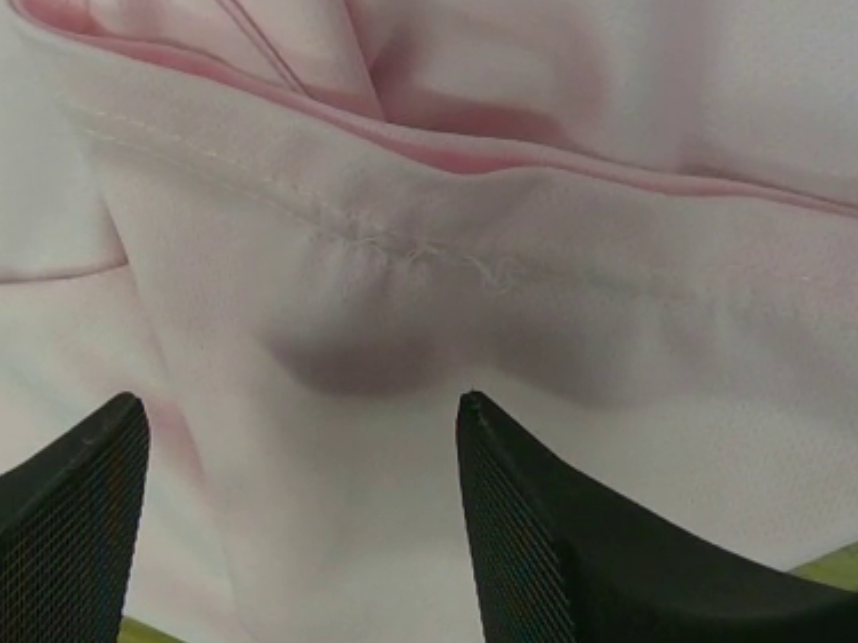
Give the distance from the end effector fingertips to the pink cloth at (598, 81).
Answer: 7.6 centimeters
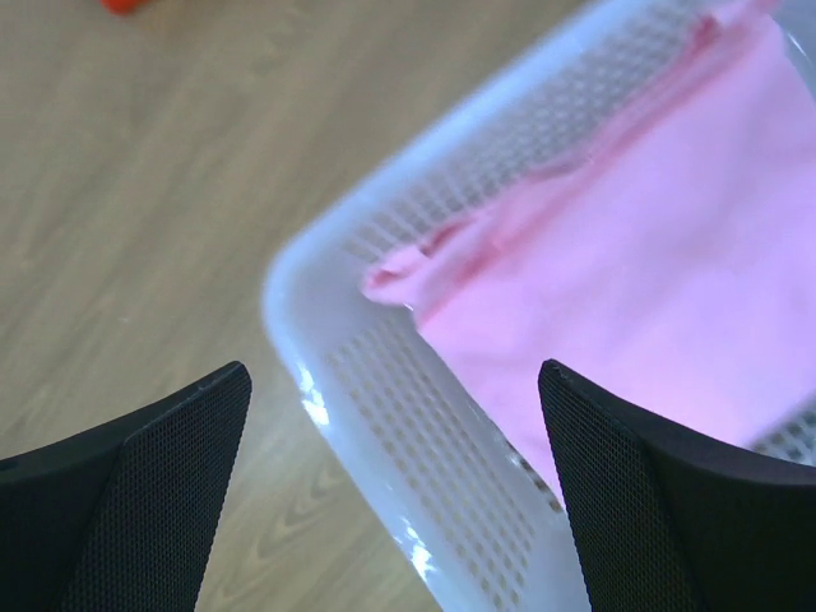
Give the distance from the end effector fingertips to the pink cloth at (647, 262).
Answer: 19.1 centimeters
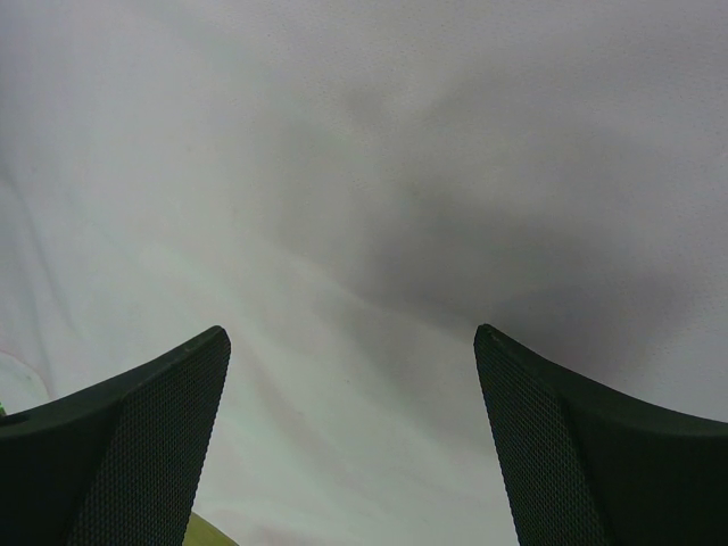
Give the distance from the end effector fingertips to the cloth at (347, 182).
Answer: 5.3 centimeters
